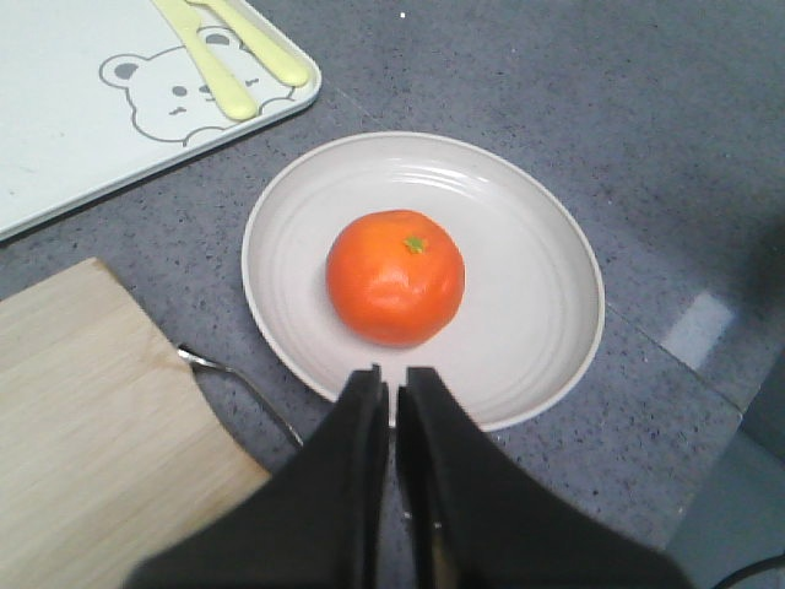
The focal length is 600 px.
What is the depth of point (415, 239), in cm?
29.3
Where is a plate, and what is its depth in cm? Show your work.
Location: (528, 333)
Edges: (243, 239), (603, 312)
Apparent span = sqrt((603 - 243)^2 + (312 - 239)^2) = 367 px
Actual span: about 19.8 cm
Depth = focal length * actual span / apparent span = 600 * 19.8 / 367 = 32.4 cm
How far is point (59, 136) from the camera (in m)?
0.360
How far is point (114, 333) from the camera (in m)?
0.283
